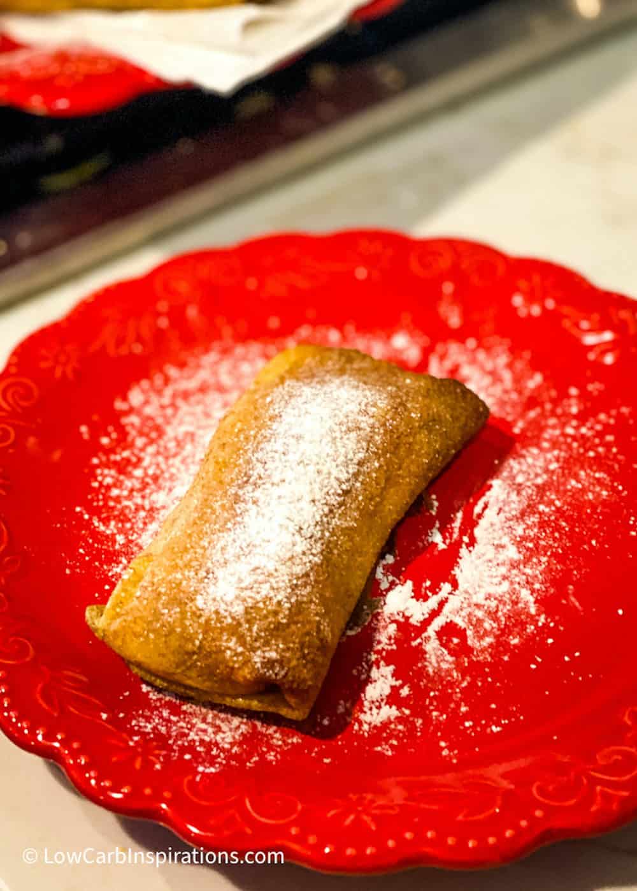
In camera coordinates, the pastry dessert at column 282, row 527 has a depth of 38 cm.
